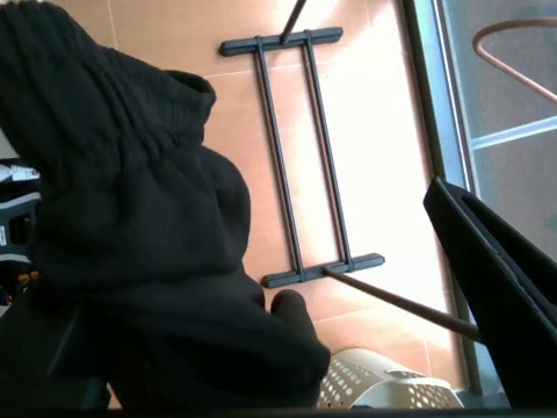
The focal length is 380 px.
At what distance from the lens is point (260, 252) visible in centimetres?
113.7

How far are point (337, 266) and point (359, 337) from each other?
0.775 ft

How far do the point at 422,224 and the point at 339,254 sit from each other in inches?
11.43

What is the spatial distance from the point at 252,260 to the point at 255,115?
44.2 centimetres

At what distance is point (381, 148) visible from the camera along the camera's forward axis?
3.892 feet

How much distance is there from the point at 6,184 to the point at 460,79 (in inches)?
50.20

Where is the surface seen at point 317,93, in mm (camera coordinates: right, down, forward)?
(116, -356, 1159)

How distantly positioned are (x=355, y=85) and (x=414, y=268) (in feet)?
1.990

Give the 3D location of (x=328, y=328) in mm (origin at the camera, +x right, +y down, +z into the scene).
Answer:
(153, 370, 1164)

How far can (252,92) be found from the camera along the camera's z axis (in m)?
1.133

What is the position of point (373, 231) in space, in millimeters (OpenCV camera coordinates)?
(291, 71, 1181)

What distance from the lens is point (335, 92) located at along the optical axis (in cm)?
116.7

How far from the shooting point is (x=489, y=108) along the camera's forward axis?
3.852ft

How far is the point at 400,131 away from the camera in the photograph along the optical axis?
1.196 m

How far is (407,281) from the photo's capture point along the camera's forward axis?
1197 millimetres

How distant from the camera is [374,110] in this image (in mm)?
1184

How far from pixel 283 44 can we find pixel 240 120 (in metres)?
0.266

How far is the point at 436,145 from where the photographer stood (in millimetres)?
1200
